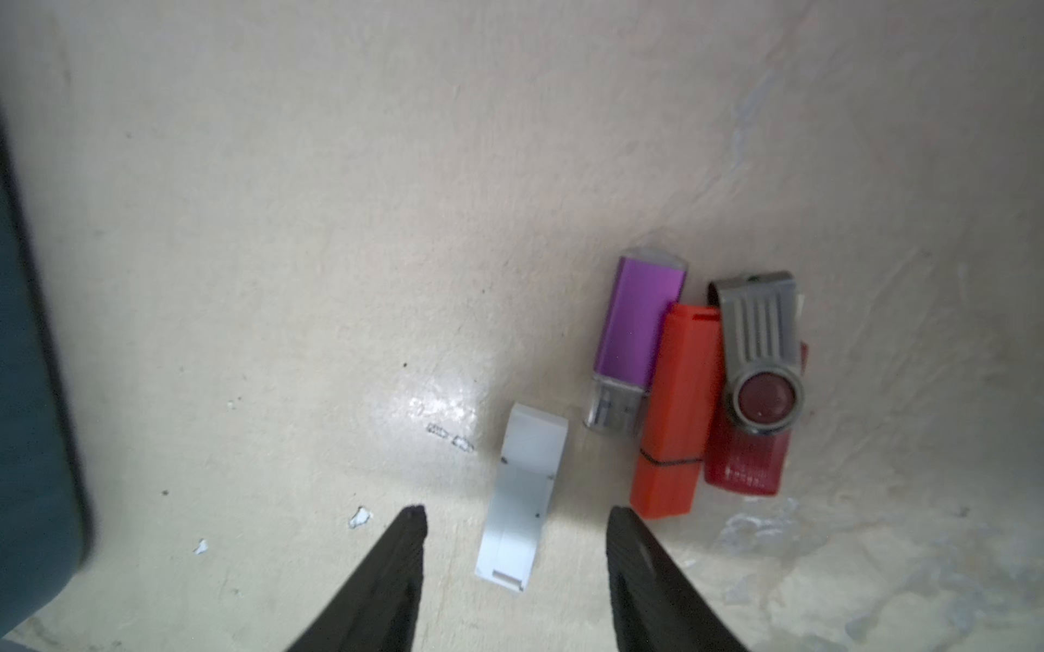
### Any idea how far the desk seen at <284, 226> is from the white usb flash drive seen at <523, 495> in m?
0.115 m

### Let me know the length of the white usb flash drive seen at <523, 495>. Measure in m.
0.059 m

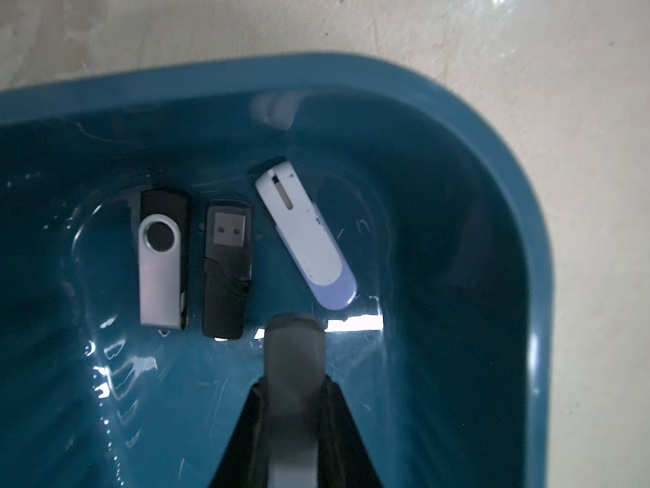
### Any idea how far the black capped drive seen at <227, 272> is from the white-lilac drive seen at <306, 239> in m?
0.033 m

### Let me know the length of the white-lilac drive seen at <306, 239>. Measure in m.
0.058 m

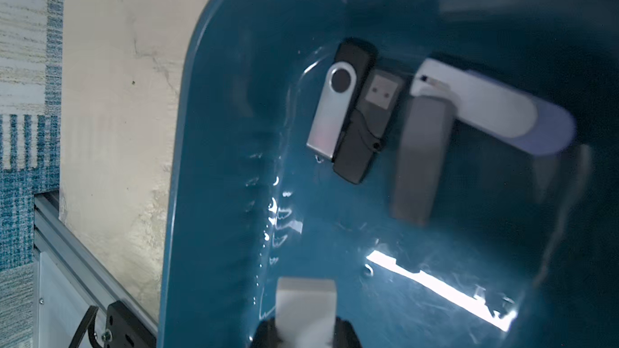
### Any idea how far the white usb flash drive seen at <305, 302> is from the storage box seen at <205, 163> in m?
0.093 m

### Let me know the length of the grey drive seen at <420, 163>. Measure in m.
0.053 m

